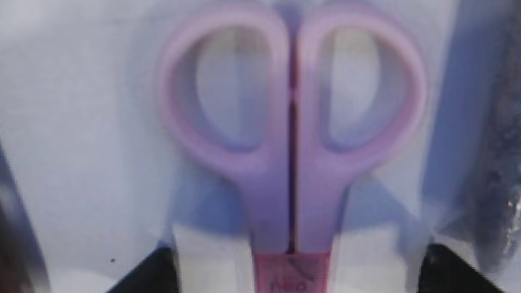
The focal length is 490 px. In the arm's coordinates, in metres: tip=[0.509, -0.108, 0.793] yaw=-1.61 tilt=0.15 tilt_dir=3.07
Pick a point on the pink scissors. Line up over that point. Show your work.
Pink scissors: pixel (292, 211)
Going straight down, the gripper lands at: (295, 260)
Offset right in the picture: about -0.001 m
Offset up in the picture: about 0.019 m
Picture right, in the arm's axes = (cos(yaw), sin(yaw)) = (cos(-1.61), sin(-1.61)) = (-0.039, -0.999)
Picture up, in the arm's axes = (-sin(yaw), cos(yaw)) = (0.999, -0.039)
Move = offset right * picture right + offset up * picture up = -0.001 * (-0.039, -0.999) + 0.019 * (0.999, -0.039) = (0.019, 0.000) m
New position = tip + move = (0.509, -0.108) + (0.019, 0.000) = (0.528, -0.108) m
Distance to move = sqrt(0.019^2 + 0.000^2) = 0.019 m
Lined up before moving (within 0.02 m)? 0.019 < 0.02, so yes
